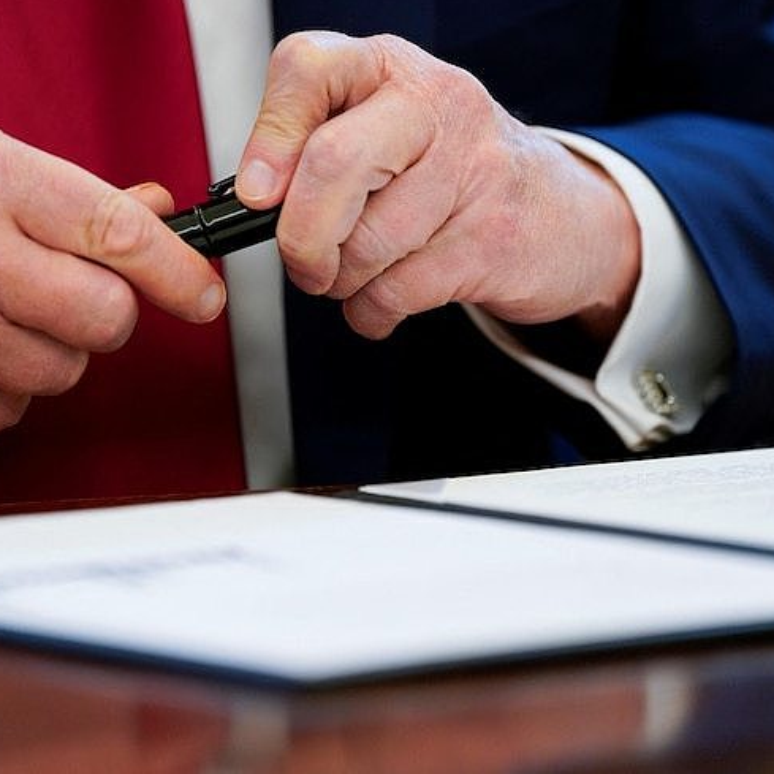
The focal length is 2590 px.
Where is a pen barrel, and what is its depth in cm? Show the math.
Position in the image: (223, 227)
Edges: (166, 225), (274, 223)
Span in the image = √((274 − 166)² + (225 − 223)²) = 108 px
Physical span ≈ 3.0 cm
Distance from the camera = focal length × physical span / span in the image = 2590 × 3.0 / 108 = 71.9 cm
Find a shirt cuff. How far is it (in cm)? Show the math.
Position in the image: (652, 328)
Edges: (624, 157), (652, 445)
Span in the image = √((652 − 624)² + (445 − 157)²) = 289 px
Physical span ≈ 9.5 cm
Distance from the camera = focal length × physical span / span in the image = 2590 × 9.5 / 289 = 85.1 cm
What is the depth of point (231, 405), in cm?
83.9
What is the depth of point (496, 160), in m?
0.78
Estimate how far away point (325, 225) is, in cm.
71.4
